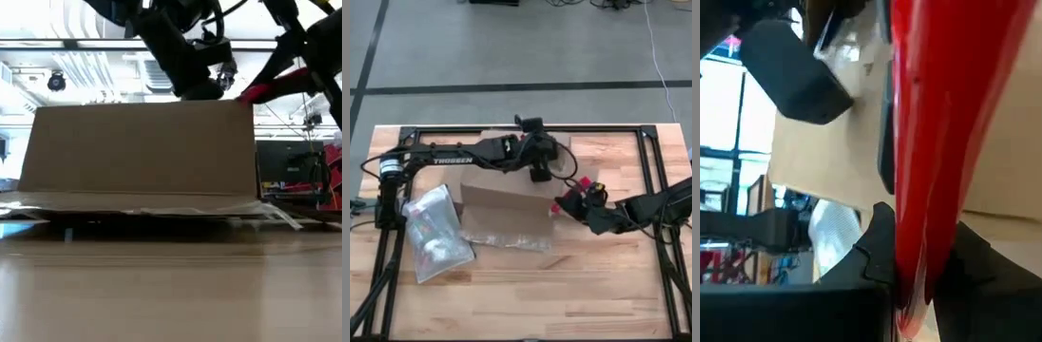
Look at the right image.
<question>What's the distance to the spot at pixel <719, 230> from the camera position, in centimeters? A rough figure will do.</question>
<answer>51</answer>
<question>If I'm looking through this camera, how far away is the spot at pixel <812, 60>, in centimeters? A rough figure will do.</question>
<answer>14</answer>
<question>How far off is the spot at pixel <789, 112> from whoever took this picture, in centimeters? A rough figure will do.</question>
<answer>15</answer>
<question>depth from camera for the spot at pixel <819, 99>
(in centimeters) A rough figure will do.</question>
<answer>16</answer>
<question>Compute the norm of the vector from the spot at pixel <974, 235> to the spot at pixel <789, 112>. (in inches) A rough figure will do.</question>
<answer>4</answer>
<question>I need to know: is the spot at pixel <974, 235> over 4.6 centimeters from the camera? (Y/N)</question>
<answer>Y.</answer>
